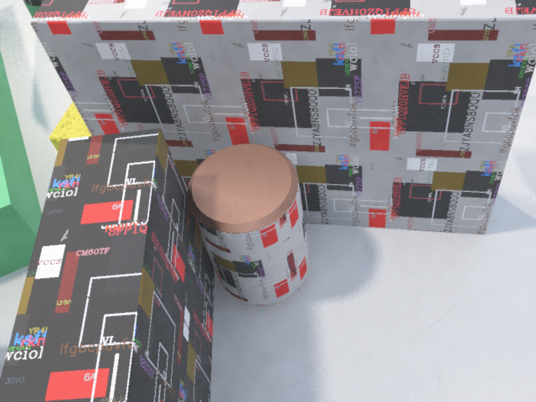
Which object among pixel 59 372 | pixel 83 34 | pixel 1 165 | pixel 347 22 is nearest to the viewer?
pixel 59 372

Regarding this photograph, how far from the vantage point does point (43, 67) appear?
2.177ft

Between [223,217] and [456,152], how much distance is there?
0.161 m

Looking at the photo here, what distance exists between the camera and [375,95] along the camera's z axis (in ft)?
1.187

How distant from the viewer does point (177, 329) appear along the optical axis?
343 mm

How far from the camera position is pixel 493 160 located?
39.1cm

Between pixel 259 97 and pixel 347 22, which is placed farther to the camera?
pixel 259 97

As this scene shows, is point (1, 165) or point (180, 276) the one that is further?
point (1, 165)

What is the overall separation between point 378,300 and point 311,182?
102mm

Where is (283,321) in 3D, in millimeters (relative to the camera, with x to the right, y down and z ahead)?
(12, 90, 441)

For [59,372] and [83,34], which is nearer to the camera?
[59,372]

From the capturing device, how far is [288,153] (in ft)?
1.379

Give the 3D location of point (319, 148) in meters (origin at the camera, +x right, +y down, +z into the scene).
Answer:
(0.036, -0.037, 0.410)

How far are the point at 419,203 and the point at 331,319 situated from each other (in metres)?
0.109

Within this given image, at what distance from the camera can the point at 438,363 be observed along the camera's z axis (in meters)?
0.406

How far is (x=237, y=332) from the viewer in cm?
44.0

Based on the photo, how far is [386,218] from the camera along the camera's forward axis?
0.465 meters

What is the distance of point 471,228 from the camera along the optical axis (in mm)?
456

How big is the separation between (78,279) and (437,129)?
23.6cm

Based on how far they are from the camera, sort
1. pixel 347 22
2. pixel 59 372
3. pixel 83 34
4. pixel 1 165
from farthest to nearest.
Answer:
pixel 1 165, pixel 83 34, pixel 347 22, pixel 59 372

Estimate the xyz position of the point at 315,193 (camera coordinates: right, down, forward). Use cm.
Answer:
(3.7, -0.6, 45.4)

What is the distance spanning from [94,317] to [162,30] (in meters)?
0.172

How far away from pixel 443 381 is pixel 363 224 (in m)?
0.136
